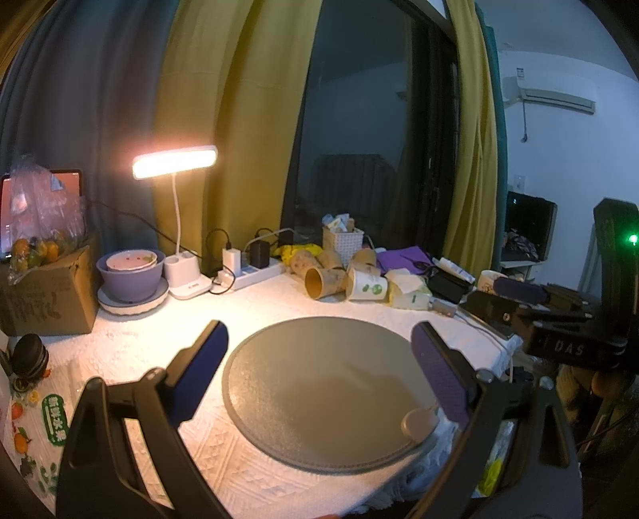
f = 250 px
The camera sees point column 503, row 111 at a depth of 0.873 m.
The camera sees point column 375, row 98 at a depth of 0.893 m.
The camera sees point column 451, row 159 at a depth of 1.055 m.
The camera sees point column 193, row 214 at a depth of 0.504 m.
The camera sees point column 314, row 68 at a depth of 0.625 m.
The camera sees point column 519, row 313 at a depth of 0.116 m.
